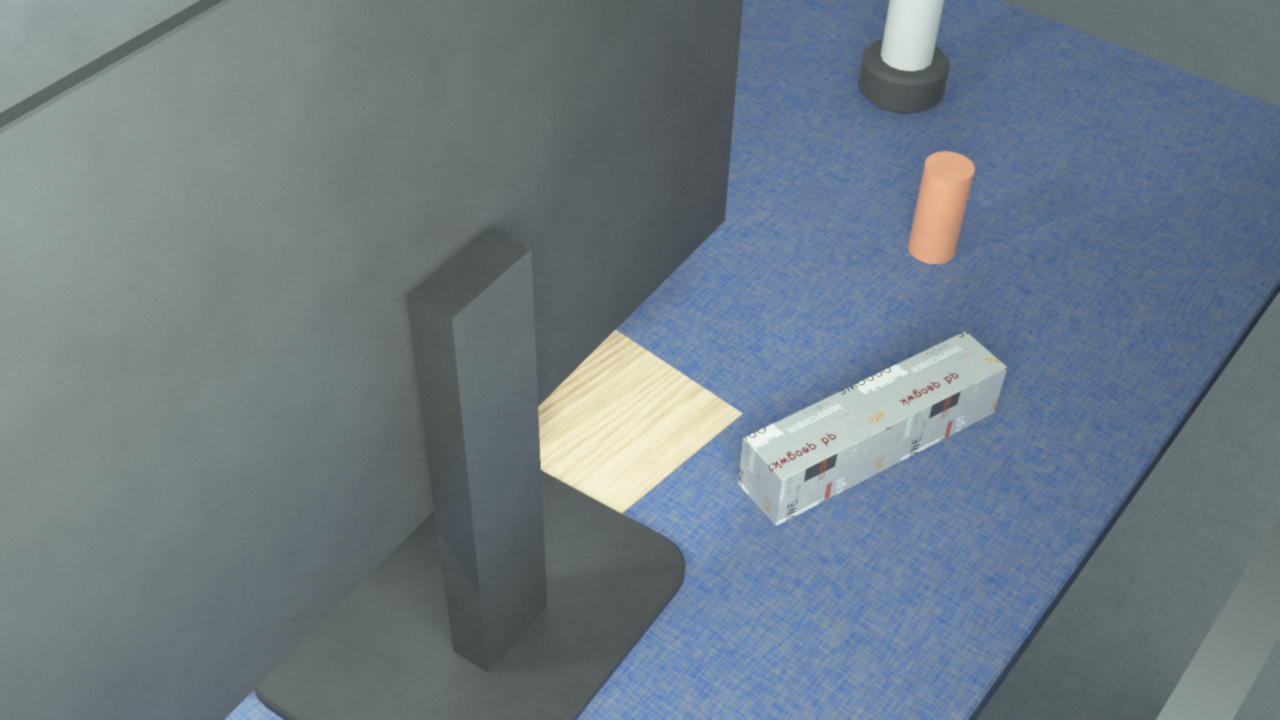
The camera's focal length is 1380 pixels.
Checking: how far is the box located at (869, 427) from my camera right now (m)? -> 0.857m
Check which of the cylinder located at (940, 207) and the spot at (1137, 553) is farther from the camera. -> the spot at (1137, 553)
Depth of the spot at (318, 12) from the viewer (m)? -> 0.470m
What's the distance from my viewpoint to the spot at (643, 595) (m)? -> 0.806m
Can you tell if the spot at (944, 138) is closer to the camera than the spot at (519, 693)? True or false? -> false
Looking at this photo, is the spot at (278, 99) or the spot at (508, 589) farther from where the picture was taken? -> the spot at (508, 589)
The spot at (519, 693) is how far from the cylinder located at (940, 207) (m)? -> 0.477m
